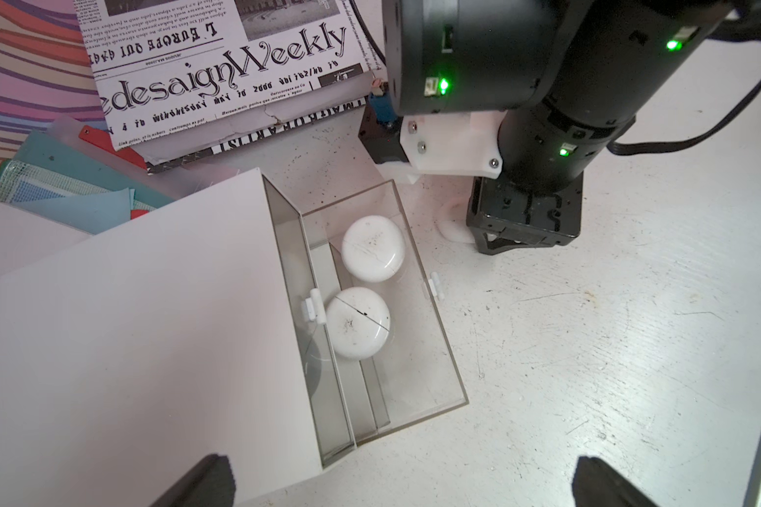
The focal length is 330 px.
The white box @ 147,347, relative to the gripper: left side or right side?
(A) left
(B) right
(A)
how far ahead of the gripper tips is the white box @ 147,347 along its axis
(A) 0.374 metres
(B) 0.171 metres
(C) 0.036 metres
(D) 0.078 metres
(D)
